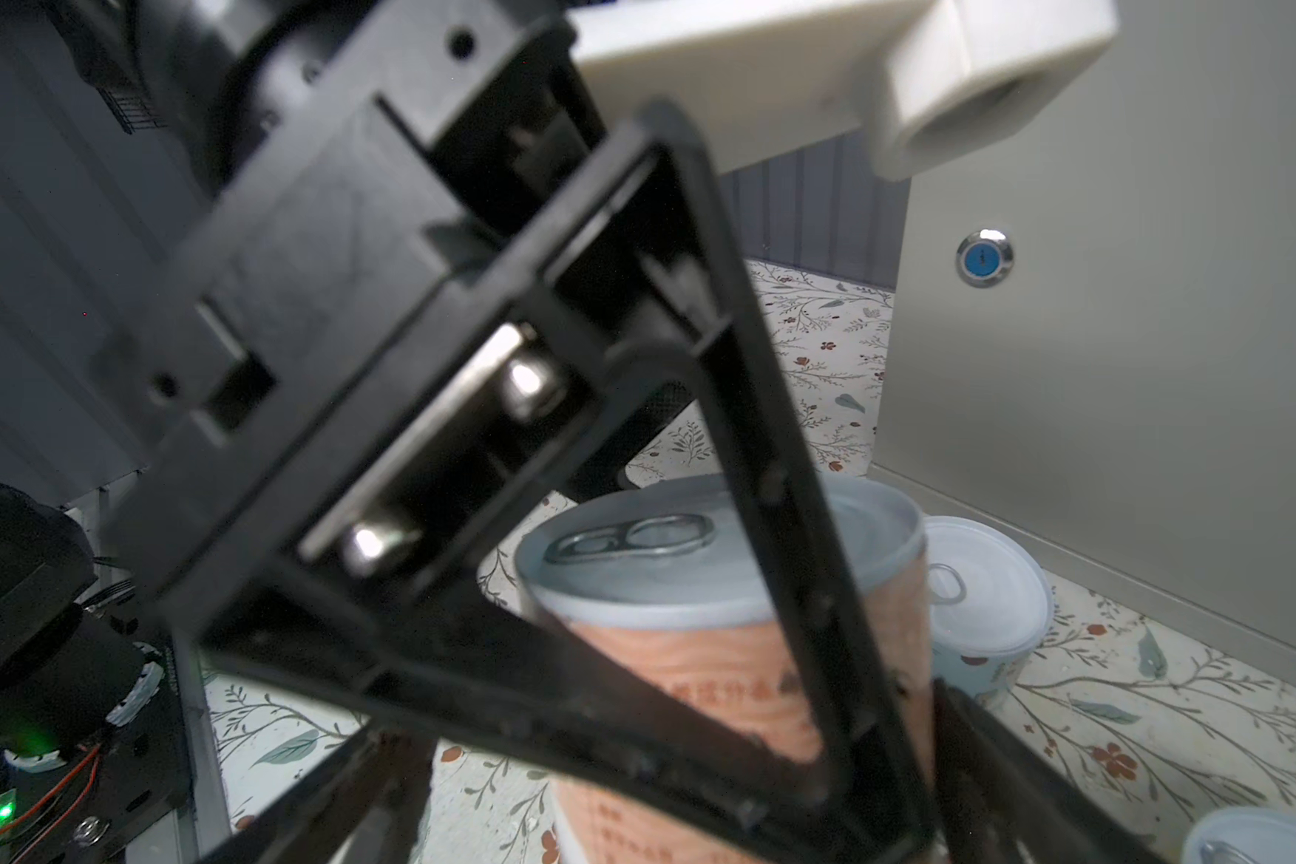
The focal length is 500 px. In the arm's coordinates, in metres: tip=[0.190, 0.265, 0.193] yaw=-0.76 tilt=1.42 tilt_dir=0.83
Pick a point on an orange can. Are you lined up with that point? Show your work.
Orange can: pixel (712, 635)
Going straight down, the gripper lands at: (677, 715)
Error right in the image ≈ 0.008 m
Error up in the image ≈ -0.012 m, after correcting for the viewing angle (in raw pixels, the point is above the landing spot)
Image right, in the arm's axes = (cos(yaw), sin(yaw)) = (cos(-0.76), sin(-0.76)) = (0.725, -0.689)
Image up, in the arm's axes = (-sin(yaw), cos(yaw)) = (0.689, 0.725)
Move = error right × image right + error up × image up = 0.008 × (0.725, -0.689) + (-0.012) × (0.689, 0.725) = (-0.002, -0.014) m
Target = tip + move = (0.190, 0.265) + (-0.002, -0.014) = (0.188, 0.251) m
Length of the move = √((-0.002)² + (-0.014)²) = 0.014 m
Lined up (within 0.02 m)? 0.014 < 0.02, so yes
